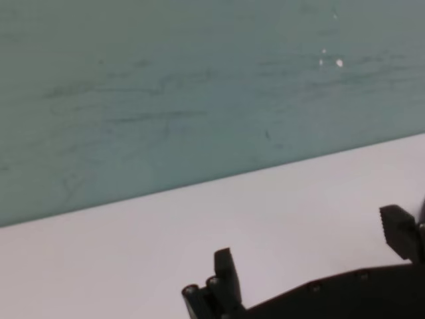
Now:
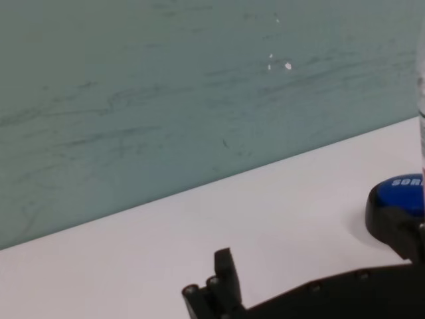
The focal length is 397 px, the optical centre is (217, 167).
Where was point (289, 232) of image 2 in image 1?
[337, 230]
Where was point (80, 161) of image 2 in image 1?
[126, 138]
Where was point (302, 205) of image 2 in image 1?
[348, 203]
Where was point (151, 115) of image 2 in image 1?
[200, 100]
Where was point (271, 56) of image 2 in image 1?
[324, 51]
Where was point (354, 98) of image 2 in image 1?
[400, 102]
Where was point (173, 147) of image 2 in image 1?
[217, 133]
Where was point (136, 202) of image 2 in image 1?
[174, 185]
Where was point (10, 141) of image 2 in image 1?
[60, 111]
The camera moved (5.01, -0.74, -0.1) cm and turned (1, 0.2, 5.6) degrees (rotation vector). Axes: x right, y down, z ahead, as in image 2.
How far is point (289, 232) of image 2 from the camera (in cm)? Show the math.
Same point in image 1: (337, 230)
Lens distortion: small
Without the rotation = (337, 230) rotated by (-1, -0.2, -5.6) degrees = (342, 225)
Disparity in x = 342 − 289 = 53 px
Pixels from centre = 342 − 217 = 125 px
Depth = (focal length × move right − pixels from centre × move ahead) ÷ disparity = (397 × 5.01 − 125 × (-0.1)) ÷ 53 = (1988.97 − (-12.5)) ÷ 53 = 2001.47 ÷ 53 = 37.8 cm
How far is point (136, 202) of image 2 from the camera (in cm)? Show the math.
Same point in image 1: (174, 185)
Lens distortion: small
Without the rotation = (174, 185) rotated by (-1, -0.2, -5.6) degrees = (175, 196)
Disparity in x = 175 − 136 = 39 px
Pixels from centre = 175 − 217 = -42 px
Depth = (focal length × move right − pixels from centre × move ahead) ÷ disparity = (397 × 5.01 − (-42) × (-0.1)) ÷ 39 = (1988.97 − 4.2) ÷ 39 = 1984.77 ÷ 39 = 50.9 cm
